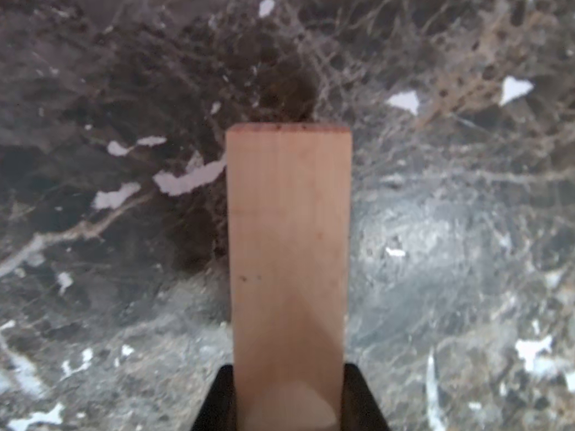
- What is the true 3D distance from the point at <261, 79> to the point at <25, 198>? A rough figure will do.
- 7 cm.
- Determine the distance from the point at <176, 223> to the point at <204, 24>. A rough figure will do.
- 5 cm.
- How far back from the lens is the point at <479, 423>? A rough figure will do.
- 14 cm.
- Estimate the distance from the camera to the point at <25, 198>. A rough figure will do.
- 10 cm.
